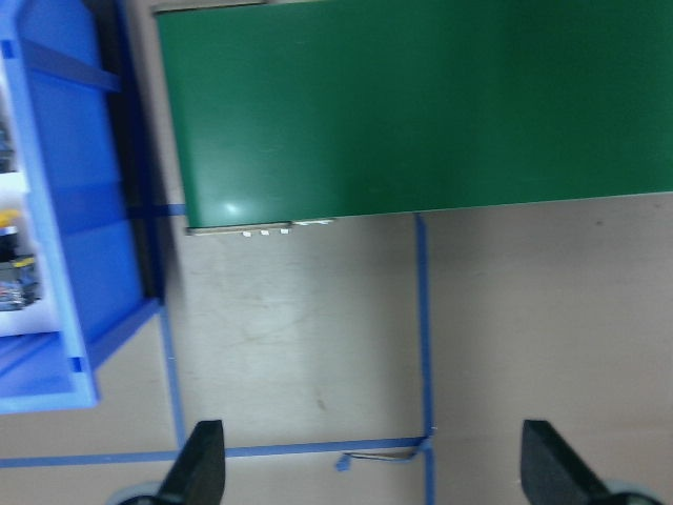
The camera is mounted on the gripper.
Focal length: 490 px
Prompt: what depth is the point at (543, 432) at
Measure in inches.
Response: I'd say 5.3in.

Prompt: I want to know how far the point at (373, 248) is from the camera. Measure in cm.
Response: Around 43.9cm.

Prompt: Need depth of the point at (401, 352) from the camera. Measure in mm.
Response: Roughly 458mm.

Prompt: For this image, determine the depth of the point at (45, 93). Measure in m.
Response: Maybe 0.307m.

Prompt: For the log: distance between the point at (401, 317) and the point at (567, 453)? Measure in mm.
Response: Looks like 328mm.

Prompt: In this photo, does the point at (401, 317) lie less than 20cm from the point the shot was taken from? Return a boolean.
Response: False

